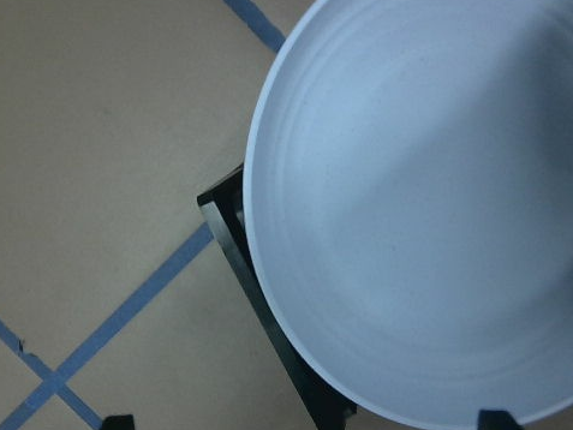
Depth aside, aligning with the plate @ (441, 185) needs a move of 6.7 centimetres to the right and 6.4 centimetres up.
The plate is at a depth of 24.7 centimetres.
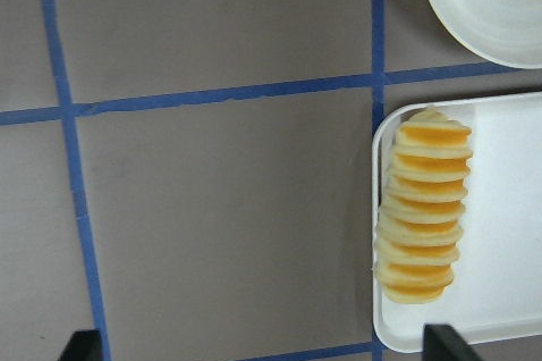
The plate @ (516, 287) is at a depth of 46.4 centimetres.
